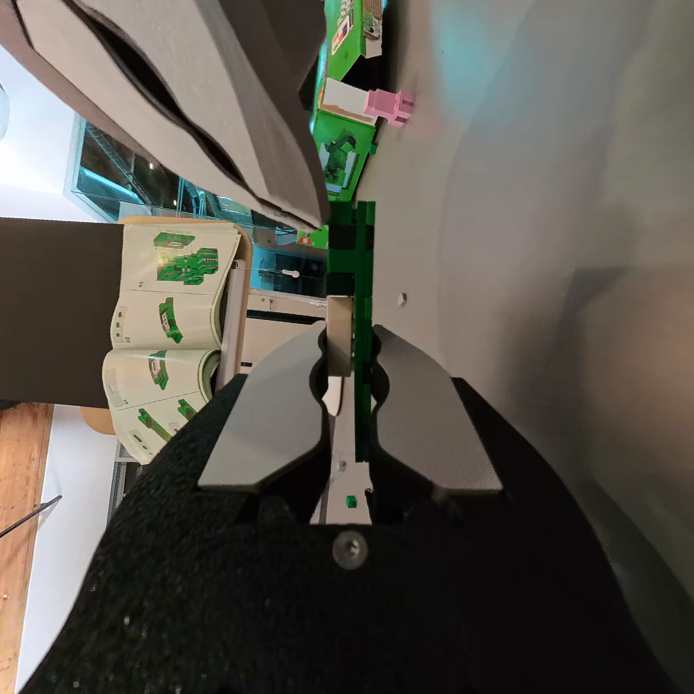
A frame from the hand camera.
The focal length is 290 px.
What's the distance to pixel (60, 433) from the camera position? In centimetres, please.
321.8 centimetres
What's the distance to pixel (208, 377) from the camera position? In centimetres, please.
38.1 centimetres
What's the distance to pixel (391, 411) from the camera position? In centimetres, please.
8.2 centimetres
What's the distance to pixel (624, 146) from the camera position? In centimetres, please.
8.9 centimetres
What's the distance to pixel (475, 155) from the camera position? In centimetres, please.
16.1 centimetres
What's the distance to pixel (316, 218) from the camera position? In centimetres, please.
9.3 centimetres
